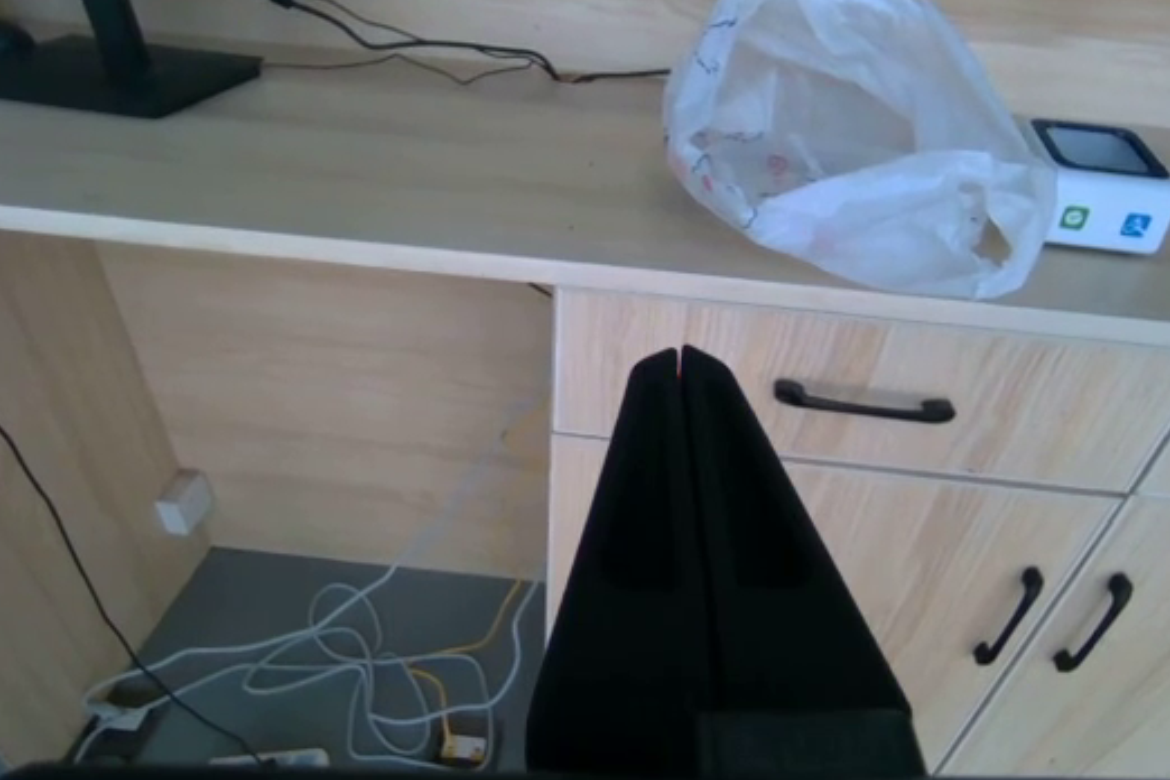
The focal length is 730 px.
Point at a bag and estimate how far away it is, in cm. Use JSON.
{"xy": [848, 149], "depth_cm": 66.0}
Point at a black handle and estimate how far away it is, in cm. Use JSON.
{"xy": [1034, 581], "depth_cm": 65.1}
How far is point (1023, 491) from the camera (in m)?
0.60
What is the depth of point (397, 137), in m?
0.66
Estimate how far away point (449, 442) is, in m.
1.30
